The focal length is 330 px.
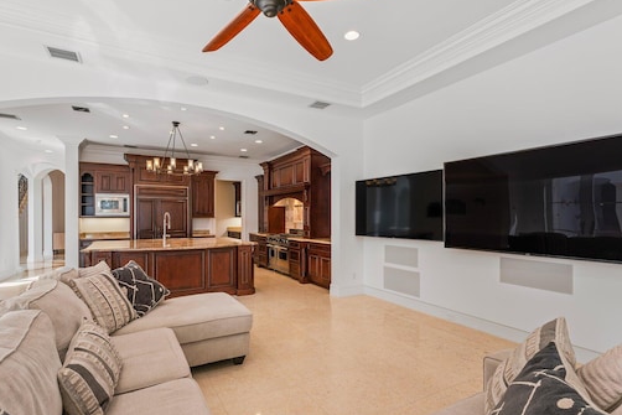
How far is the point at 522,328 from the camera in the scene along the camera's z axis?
3.60 m

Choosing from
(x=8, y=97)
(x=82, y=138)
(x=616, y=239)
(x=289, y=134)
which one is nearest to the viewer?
(x=616, y=239)

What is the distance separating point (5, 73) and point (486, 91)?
5221mm

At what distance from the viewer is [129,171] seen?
8.32 meters

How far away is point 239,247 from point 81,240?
14.8 ft

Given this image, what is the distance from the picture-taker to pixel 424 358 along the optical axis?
3.22 metres

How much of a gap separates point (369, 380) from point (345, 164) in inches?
142

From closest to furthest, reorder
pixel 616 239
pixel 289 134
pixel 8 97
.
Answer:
pixel 616 239, pixel 8 97, pixel 289 134

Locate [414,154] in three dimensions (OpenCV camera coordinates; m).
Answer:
(1.48, -0.76, 4.89)

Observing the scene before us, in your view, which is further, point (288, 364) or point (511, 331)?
point (511, 331)

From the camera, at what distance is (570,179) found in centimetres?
303

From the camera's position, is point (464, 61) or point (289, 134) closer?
point (464, 61)

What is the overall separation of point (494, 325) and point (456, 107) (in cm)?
266

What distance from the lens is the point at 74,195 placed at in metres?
6.64

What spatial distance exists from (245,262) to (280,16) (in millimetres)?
4349

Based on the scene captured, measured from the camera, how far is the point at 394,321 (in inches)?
171

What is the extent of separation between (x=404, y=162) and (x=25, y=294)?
4.57 meters

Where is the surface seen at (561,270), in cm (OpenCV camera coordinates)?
(244, 62, 334)

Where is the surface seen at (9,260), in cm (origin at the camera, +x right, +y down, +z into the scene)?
(-671, 119, 705)

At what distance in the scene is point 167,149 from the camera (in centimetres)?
840

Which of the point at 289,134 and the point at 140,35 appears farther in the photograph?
the point at 289,134

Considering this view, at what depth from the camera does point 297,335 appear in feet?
12.5

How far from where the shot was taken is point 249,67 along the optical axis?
409 centimetres
